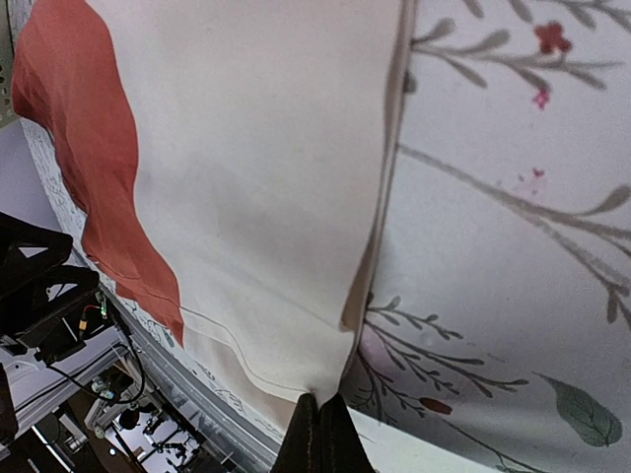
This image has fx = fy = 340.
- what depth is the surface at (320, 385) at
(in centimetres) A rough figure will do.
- 9 cm
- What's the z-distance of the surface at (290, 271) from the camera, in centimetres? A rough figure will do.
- 7 cm
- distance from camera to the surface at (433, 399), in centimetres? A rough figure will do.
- 7 cm
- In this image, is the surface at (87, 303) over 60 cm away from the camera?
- no
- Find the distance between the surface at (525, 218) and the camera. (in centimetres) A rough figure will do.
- 4 cm
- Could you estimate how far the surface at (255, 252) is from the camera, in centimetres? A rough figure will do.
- 8 cm
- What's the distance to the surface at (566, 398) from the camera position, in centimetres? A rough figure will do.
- 4 cm
